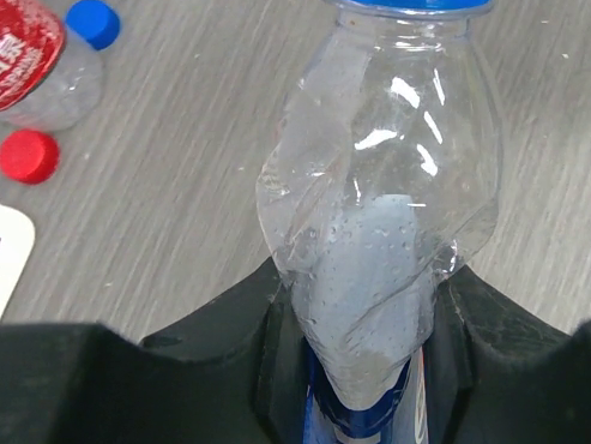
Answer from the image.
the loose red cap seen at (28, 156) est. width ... 0.03 meters
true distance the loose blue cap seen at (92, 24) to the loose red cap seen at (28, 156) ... 0.09 meters
